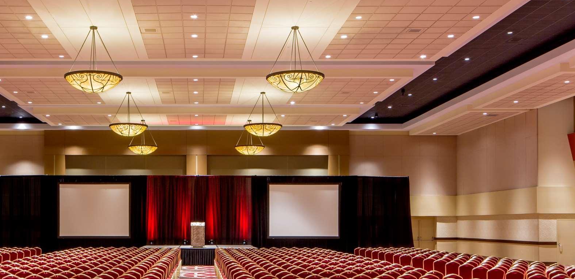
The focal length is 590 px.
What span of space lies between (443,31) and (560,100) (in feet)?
31.9

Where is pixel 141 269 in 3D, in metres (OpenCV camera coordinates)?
(-2.72, 2.40, 10.44)

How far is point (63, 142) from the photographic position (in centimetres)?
2544

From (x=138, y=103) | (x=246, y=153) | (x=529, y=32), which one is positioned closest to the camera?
(x=529, y=32)

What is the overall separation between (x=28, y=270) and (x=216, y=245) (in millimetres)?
14816

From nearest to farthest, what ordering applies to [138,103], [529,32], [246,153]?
[529,32], [138,103], [246,153]

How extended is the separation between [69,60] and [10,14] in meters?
3.71

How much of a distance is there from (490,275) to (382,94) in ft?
29.0

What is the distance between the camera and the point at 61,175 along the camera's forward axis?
25.0 metres

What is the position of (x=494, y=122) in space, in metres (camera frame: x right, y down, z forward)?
(7.91, -0.52, 25.11)

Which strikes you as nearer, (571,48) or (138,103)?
(571,48)

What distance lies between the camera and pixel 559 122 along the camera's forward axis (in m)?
22.5

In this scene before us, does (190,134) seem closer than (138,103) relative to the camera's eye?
No

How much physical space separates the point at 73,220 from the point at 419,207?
1567cm

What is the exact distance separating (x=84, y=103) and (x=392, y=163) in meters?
14.4

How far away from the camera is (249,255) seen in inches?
671

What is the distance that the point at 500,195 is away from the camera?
24328mm

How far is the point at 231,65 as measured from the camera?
15.9 meters

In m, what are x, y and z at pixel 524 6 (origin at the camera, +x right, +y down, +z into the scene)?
(4.79, -2.68, 13.76)

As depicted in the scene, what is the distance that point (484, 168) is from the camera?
26.1m

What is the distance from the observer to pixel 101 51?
45.8 feet

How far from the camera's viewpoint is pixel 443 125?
2460 cm
